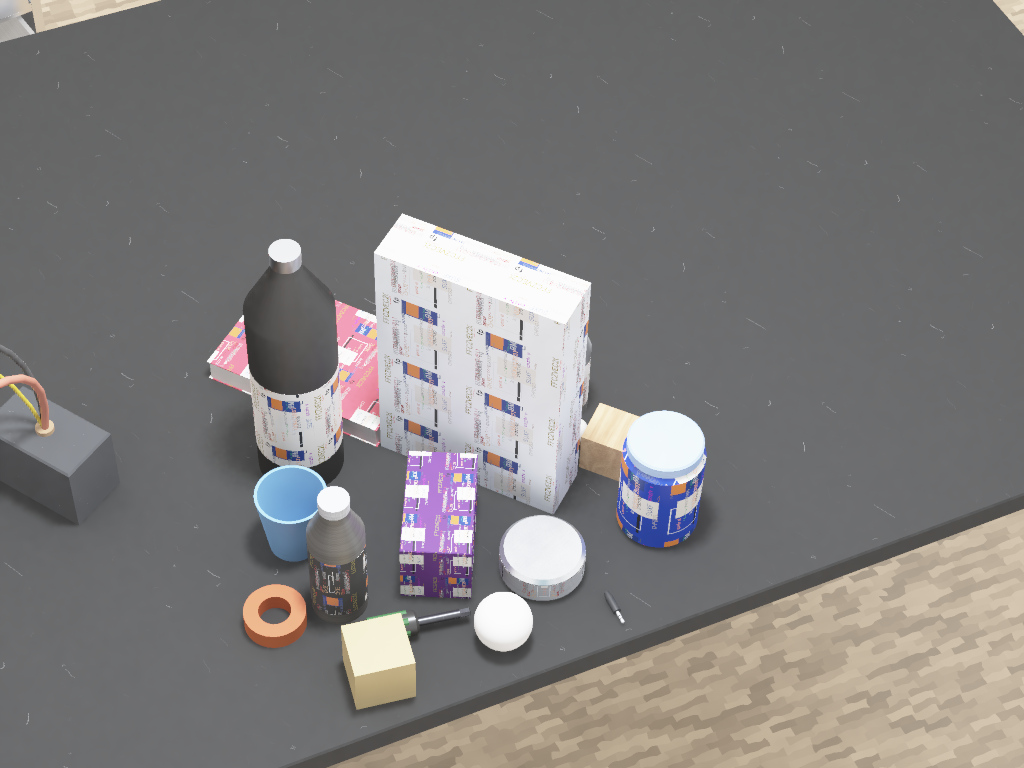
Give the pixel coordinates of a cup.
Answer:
(288,508)

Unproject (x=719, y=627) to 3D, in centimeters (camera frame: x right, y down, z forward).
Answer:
(29.5, 34.6, 315.4)

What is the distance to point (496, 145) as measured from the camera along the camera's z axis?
258.7 cm

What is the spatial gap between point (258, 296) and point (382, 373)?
18.2 cm

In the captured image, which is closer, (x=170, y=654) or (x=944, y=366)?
(x=170, y=654)

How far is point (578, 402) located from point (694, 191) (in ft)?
1.529

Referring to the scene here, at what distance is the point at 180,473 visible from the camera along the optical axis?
226.7 cm

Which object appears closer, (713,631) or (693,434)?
(693,434)

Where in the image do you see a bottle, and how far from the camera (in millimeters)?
(337, 558), 2070 millimeters

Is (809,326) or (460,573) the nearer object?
(460,573)

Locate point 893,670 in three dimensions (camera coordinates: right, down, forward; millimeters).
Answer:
(536, 402, 3114)

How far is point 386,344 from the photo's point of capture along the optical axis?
7.106ft

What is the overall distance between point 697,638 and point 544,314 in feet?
3.985

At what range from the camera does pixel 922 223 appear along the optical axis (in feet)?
8.272

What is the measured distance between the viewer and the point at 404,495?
2.162 meters

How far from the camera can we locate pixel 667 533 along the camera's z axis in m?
2.197

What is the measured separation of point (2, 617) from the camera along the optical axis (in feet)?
7.052

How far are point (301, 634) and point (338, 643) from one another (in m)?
0.037

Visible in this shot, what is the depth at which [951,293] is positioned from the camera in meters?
2.453
